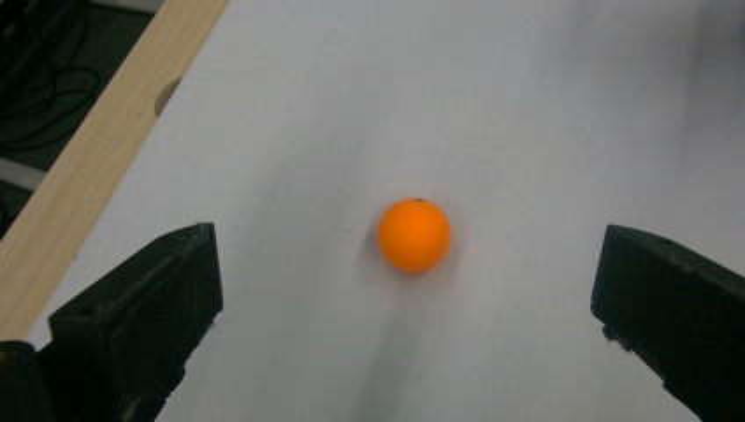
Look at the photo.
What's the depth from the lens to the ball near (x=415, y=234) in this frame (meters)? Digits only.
0.198
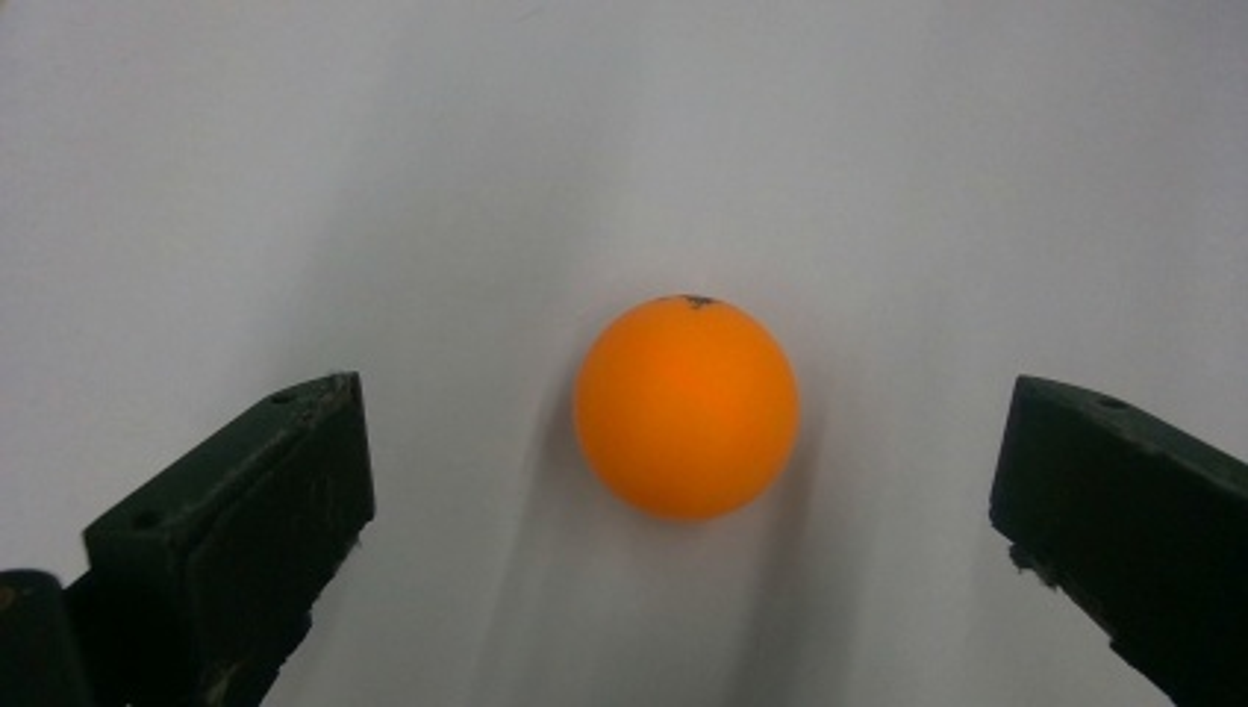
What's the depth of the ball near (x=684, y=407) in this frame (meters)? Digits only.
0.105
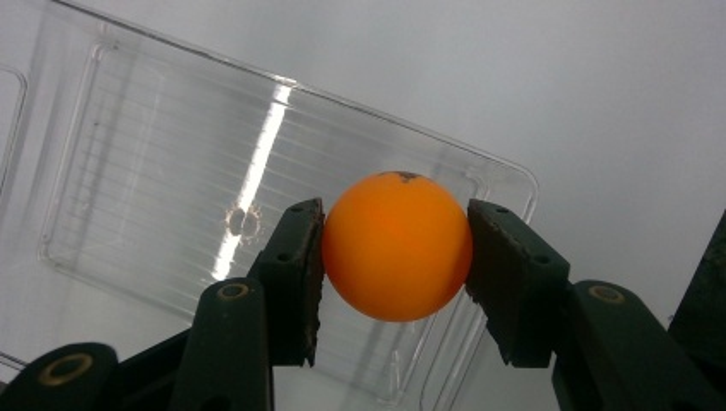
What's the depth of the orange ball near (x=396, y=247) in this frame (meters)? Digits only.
0.077
